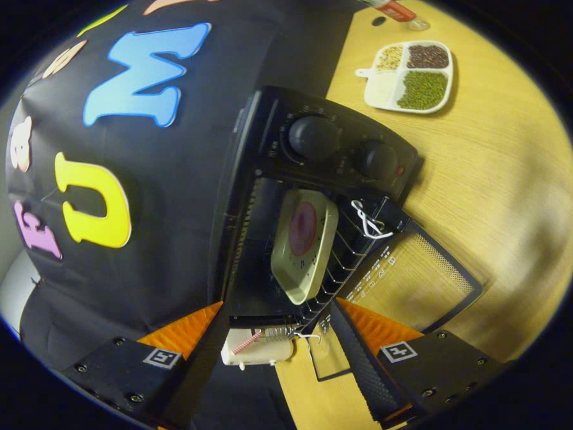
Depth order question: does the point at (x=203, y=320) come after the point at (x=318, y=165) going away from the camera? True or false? false
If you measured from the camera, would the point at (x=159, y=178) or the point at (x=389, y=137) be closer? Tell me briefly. Closer: the point at (x=389, y=137)
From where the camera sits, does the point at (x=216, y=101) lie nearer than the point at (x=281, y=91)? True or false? false
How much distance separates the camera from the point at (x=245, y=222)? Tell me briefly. 17 centimetres.
